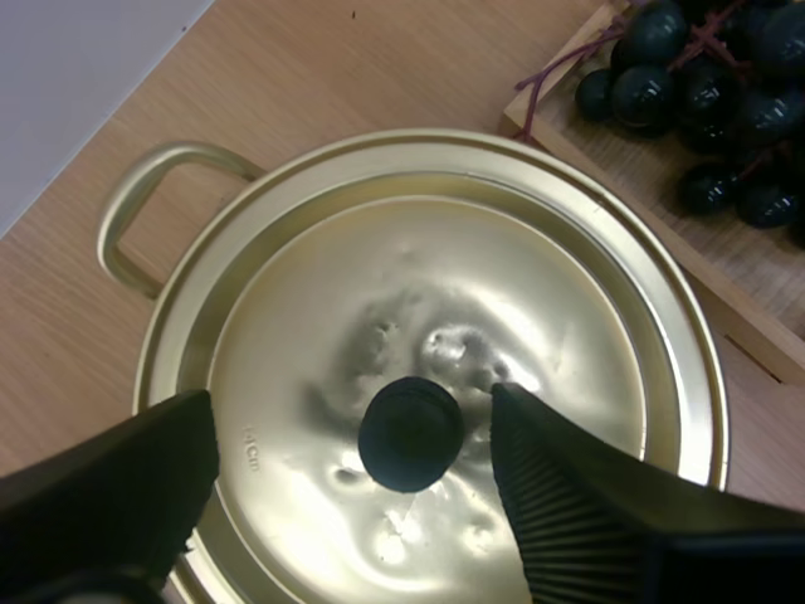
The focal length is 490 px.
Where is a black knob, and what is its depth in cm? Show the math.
Position in the image: (410, 433)
Opposite edges: (385, 486), (435, 384)
Size in the image = √((435 − 385)² + (486 − 384)²) = 114 px
True size ≈ 2.8 cm
Distance = focal length × true size / size in the image = 490 × 2.8 / 114 = 12.0 cm
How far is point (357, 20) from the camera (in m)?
0.231
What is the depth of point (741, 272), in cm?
19.9
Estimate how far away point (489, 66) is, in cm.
22.4
